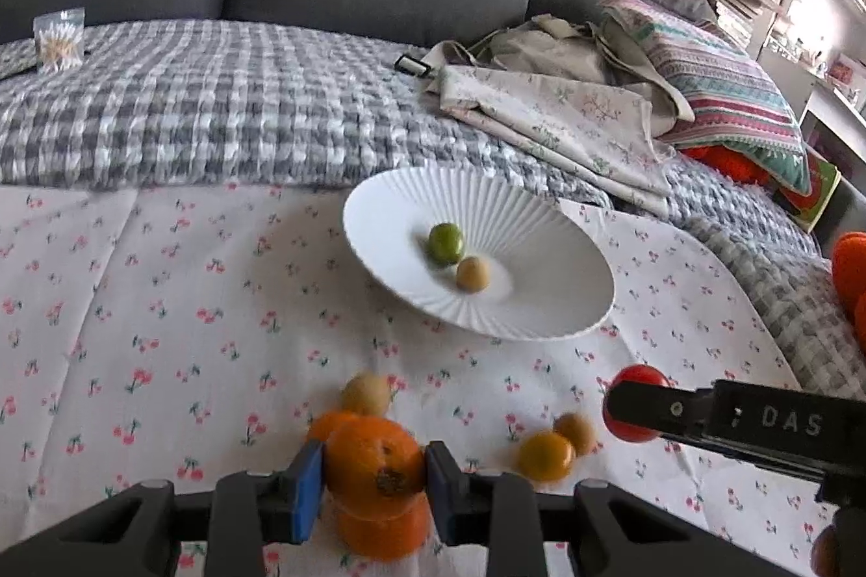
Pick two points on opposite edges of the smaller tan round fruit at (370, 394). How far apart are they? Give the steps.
Physical size ≈ 2.6 cm
Endpoints: (344, 388), (389, 399)
Apparent size = √((389 − 344)² + (399 − 388)²) = 46 px
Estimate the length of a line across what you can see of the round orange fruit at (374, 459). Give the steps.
Physical size ≈ 3.1 cm
Endpoints: (374, 416), (374, 520)
Apparent size = 520 − 416 = 104 px
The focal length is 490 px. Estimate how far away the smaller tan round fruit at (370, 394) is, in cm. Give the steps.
Distance = focal length × physical size / apparent size = 490 × 2.6 / 46 = 27.7 cm
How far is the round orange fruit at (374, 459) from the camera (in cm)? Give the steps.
Distance = focal length × physical size / apparent size = 490 × 3.1 / 104 = 14.6 cm
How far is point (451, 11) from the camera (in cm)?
74.2
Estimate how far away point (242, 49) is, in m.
0.58
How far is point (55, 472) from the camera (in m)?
0.21
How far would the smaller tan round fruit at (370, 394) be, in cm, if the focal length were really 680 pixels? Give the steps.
Distance = focal length × physical size / apparent size = 680 × 2.6 / 46 = 38.4 cm
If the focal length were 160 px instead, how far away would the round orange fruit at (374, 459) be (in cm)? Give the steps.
Distance = focal length × physical size / apparent size = 160 × 3.1 / 104 = 4.8 cm
